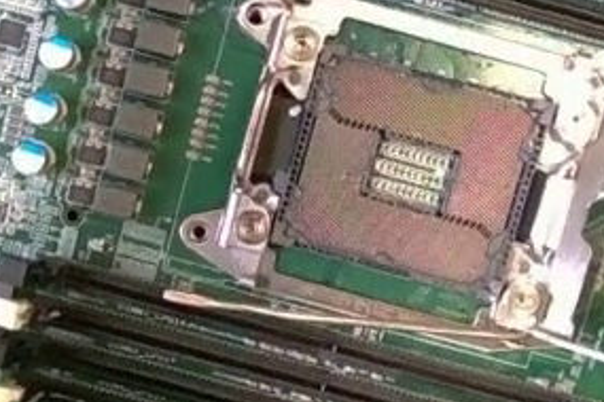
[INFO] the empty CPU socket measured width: 0.058 m
